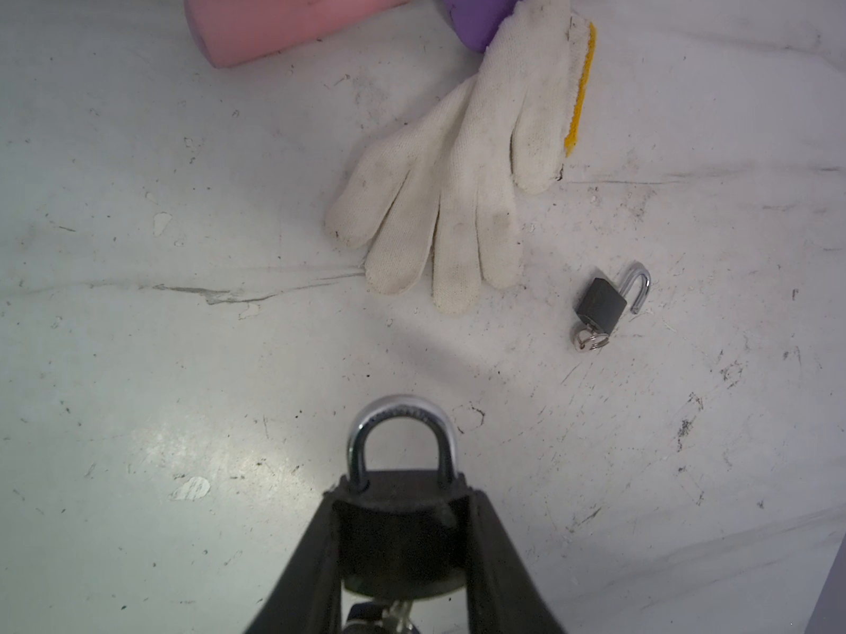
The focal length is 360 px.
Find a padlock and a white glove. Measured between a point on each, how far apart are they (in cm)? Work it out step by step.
Padlock: at (604, 301), depth ~ 25.1 cm
White glove: at (434, 175), depth ~ 19.7 cm
Offset across the image ~ 13.8 cm
Depth offset = 25.1 - 19.7 = 5.4 cm
Straight-line distance = sqrt(offset across the image**2 + depth offset**2) = sqrt(13.8**2 + 5.4**2) = 14.8 cm
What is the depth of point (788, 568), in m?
0.40
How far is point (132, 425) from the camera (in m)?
0.18
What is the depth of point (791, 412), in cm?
36.1
